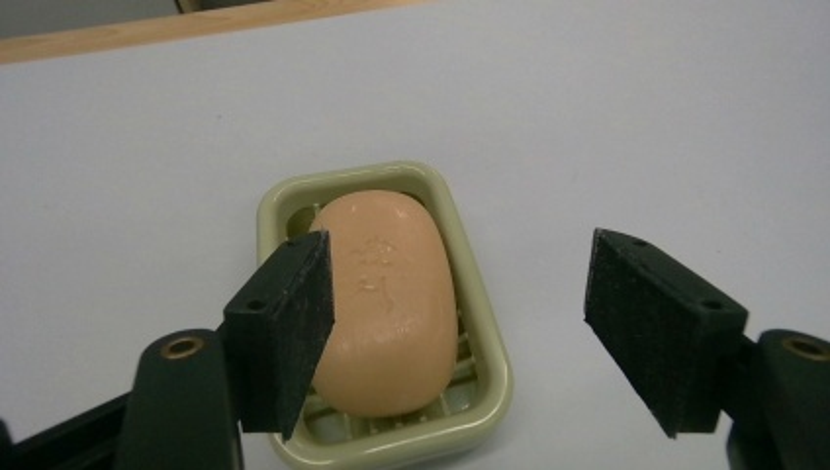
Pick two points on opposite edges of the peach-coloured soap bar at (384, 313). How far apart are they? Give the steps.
True span: about 8.5 cm
Edge pixels: (383, 190), (386, 413)
Apparent span = sqrt((386 - 383)^2 + (413 - 190)^2) = 223 px
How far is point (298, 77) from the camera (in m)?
0.28
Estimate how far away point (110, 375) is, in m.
0.17
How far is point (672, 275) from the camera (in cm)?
7.5
